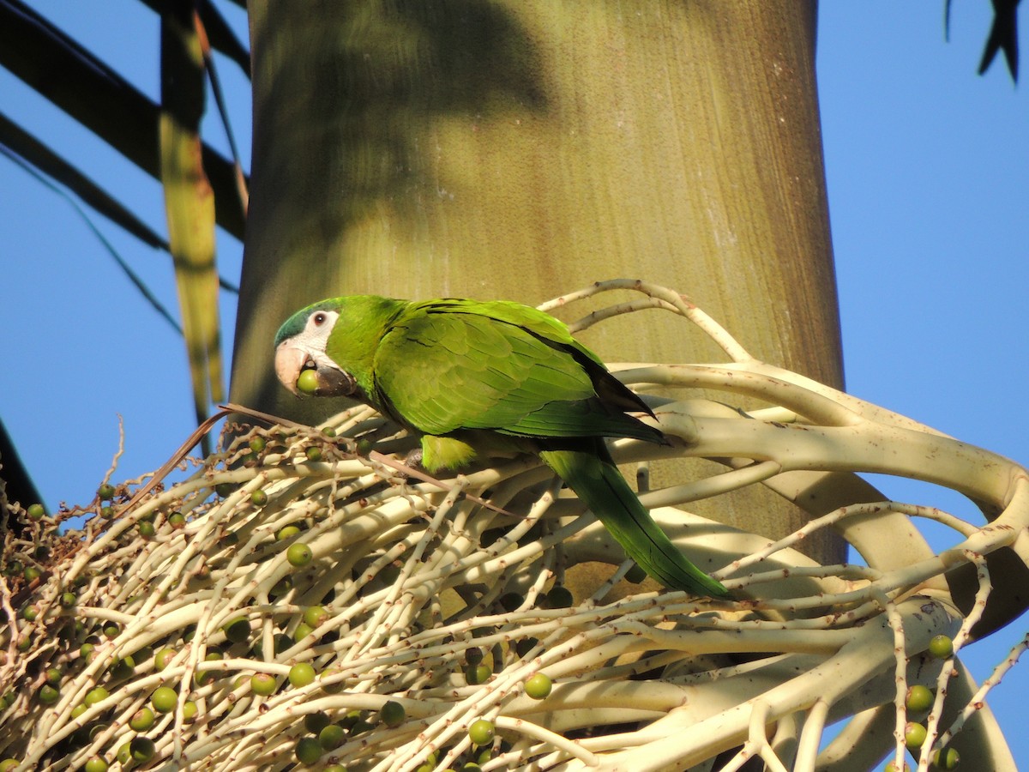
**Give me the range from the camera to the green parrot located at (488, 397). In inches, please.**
It's 33.8 in away.

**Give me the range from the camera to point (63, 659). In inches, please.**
It's 30.3 in away.

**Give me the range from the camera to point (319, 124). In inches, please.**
It's 38.3 in away.

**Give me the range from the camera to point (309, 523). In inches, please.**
It's 31.2 in away.

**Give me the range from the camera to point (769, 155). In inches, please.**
It's 39.4 in away.

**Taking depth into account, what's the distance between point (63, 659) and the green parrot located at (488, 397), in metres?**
I get 0.256 m.

